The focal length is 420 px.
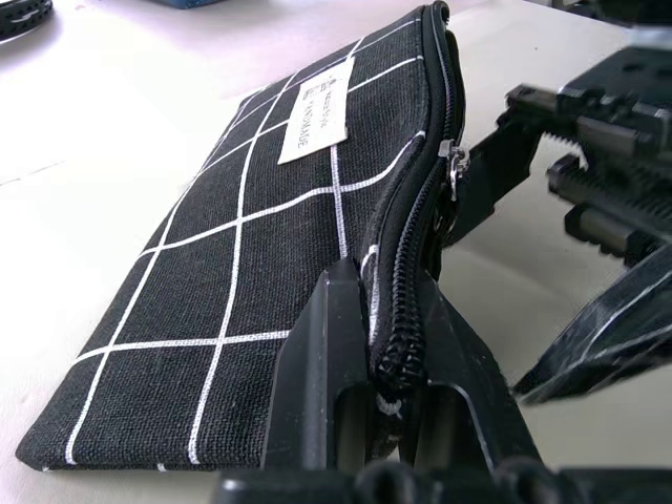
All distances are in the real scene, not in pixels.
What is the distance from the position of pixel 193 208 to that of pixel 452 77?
0.10 m

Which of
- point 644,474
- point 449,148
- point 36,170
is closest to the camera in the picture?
point 644,474

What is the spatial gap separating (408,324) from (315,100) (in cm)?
11.2

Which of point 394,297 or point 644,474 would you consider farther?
point 394,297

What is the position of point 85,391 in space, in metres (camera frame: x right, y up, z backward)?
(-0.075, -0.042, -0.123)

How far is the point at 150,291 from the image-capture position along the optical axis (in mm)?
138

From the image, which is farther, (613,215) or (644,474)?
(613,215)

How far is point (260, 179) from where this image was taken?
0.466 ft

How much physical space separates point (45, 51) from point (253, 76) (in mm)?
172

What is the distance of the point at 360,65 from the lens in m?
0.15

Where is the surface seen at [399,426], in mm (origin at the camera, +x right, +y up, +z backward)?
(10, -28, -66)

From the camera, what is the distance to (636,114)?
11.0cm

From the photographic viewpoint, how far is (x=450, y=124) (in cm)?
11.0

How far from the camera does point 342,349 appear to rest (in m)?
0.07

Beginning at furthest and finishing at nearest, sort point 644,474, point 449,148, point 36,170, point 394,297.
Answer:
point 36,170, point 449,148, point 394,297, point 644,474

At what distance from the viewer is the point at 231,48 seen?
340 millimetres

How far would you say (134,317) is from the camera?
133 mm

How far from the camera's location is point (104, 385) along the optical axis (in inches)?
4.75

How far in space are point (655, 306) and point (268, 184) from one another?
109mm

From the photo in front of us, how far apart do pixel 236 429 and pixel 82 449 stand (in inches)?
2.00

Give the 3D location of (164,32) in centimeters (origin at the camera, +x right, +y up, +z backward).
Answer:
(-15.0, 19.4, -35.8)

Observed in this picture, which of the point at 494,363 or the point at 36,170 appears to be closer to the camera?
the point at 494,363

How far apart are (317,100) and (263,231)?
0.06 m
